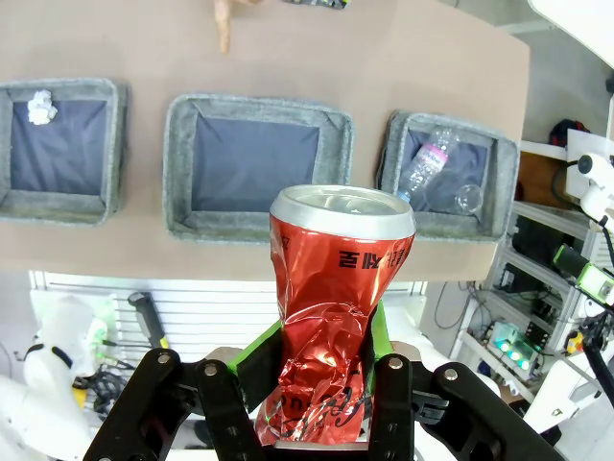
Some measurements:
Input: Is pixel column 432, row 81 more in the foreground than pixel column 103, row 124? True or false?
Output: false
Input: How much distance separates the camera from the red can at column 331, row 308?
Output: About 11.8 cm.
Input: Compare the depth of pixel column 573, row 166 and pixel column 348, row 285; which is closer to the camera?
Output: I'd say pixel column 348, row 285.
